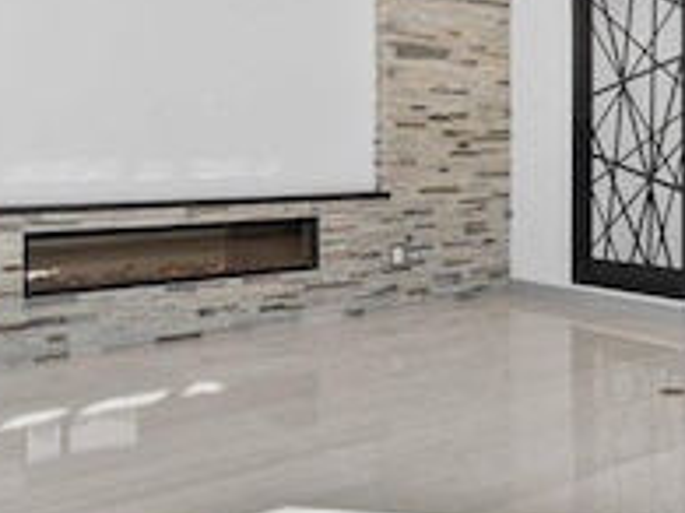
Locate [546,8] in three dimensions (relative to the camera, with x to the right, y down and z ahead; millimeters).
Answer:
(1595, -1979, 7451)

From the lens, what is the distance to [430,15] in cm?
743

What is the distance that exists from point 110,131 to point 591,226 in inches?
132

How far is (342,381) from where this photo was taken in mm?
5374

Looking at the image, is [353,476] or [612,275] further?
[612,275]

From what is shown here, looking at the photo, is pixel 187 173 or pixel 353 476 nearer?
pixel 353 476

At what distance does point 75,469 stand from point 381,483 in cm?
124

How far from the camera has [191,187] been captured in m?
6.75

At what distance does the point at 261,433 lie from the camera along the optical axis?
4537mm

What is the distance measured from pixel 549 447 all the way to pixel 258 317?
11.0 feet

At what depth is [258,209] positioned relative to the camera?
22.6 feet

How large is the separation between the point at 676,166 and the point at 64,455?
13.9 ft

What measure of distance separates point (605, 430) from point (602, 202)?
11.3 feet

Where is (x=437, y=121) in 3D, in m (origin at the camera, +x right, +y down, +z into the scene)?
(0.75, -1.05, 7.55)

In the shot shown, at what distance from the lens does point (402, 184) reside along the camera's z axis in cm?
743

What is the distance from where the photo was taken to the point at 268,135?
6984mm

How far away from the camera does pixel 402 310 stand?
7.32 m

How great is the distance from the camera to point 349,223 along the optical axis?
7.22 m

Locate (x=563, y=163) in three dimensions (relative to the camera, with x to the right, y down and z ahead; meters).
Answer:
(1.72, -0.72, 7.38)

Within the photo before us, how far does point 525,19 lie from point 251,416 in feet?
14.0
